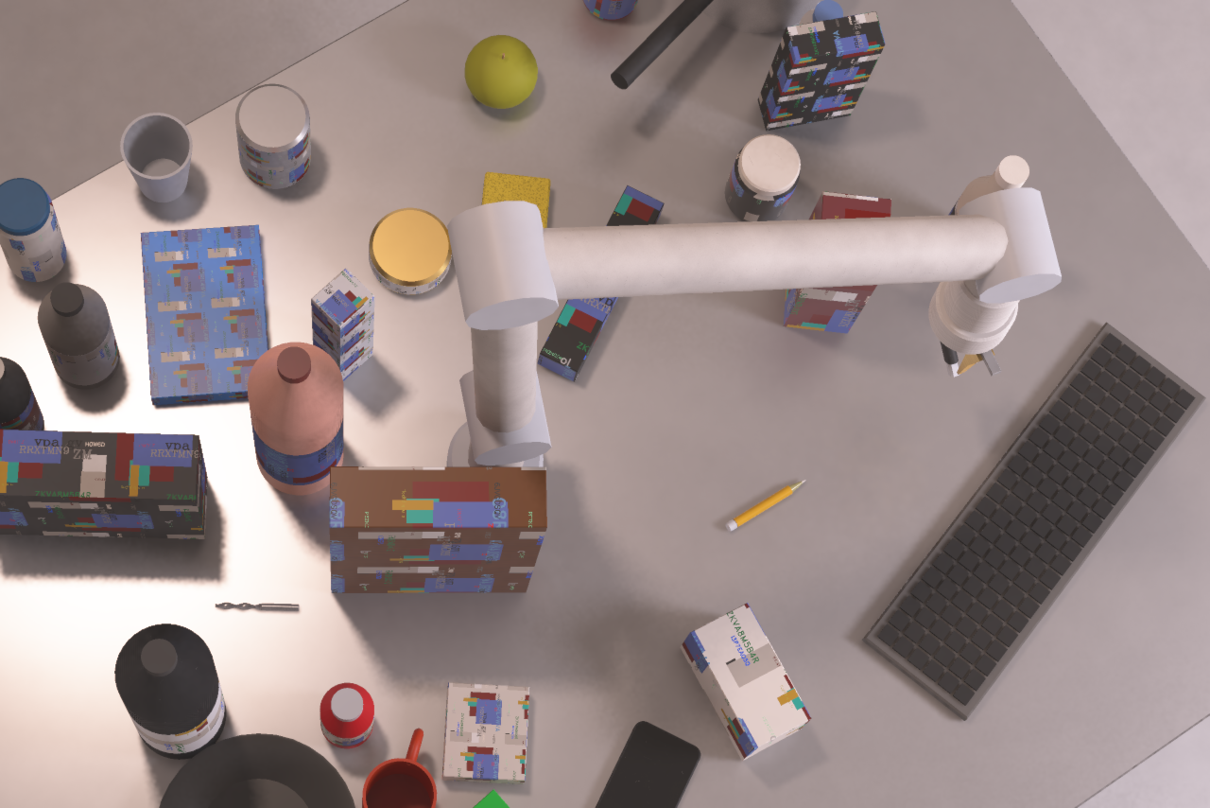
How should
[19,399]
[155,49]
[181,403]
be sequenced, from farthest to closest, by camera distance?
[155,49]
[181,403]
[19,399]

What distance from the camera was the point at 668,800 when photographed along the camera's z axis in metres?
2.515

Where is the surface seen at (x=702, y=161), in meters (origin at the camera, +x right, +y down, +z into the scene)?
(0.103, -0.256, 2.714)

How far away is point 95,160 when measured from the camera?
352.4cm

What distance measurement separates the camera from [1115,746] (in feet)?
8.470

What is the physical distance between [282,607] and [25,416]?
31.0cm

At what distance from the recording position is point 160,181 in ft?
8.393

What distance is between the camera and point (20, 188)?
2.476 meters

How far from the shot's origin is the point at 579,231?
200.8 centimetres

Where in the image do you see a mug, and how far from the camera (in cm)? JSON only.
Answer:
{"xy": [401, 781], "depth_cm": 249.9}

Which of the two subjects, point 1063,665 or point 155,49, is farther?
point 155,49

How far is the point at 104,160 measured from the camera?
3526 mm

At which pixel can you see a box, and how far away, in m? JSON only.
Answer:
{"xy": [821, 70], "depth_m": 2.595}

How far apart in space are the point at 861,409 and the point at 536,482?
1.583 feet

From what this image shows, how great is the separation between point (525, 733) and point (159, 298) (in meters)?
0.573

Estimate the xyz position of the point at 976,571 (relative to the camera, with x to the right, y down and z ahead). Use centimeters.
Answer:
(37.7, 17.0, 260.1)

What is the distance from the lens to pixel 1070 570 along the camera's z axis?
8.574ft

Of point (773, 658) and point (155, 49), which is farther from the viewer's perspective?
point (155, 49)

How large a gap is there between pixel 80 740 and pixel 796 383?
2.636 feet
